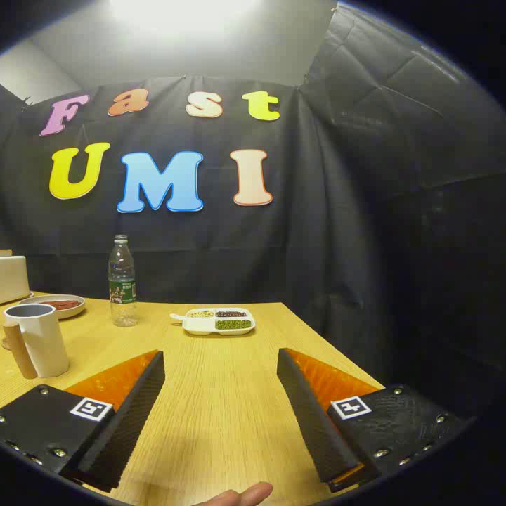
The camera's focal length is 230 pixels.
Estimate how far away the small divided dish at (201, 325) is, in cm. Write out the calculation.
Actual size ≈ 15.6 cm
Opposite edges: (180, 321), (254, 321)
Size in pixels = 254 - 180 = 74 px
Distance = focal length × actual size / size in pixels = 230 × 15.6 / 74 = 48.5 cm
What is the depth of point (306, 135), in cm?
83.6
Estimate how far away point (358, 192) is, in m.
0.73
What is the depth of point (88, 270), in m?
0.82
